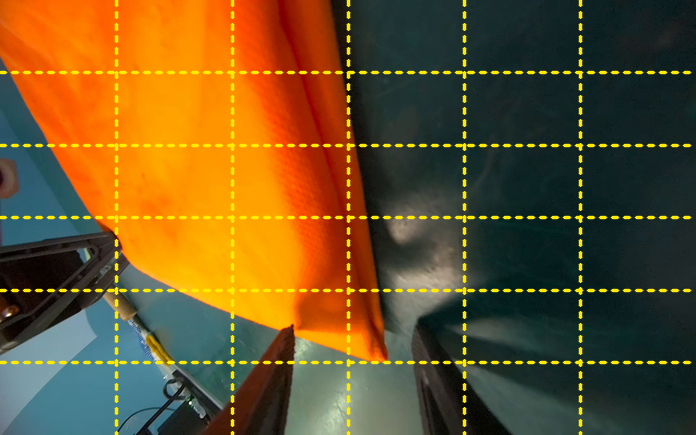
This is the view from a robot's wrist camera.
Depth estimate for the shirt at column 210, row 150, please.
8.2 cm.
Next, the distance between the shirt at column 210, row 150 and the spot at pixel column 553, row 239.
10.2 cm.
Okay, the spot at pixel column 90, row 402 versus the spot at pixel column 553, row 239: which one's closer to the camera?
The spot at pixel column 553, row 239.
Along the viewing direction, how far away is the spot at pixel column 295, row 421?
21.7 cm.
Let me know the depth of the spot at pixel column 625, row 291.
5.6 cm.
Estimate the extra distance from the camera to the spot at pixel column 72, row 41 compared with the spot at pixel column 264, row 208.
2.7 cm.
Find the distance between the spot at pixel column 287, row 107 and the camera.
6.4 cm.
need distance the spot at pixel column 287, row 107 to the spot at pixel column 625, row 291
9.1 cm.
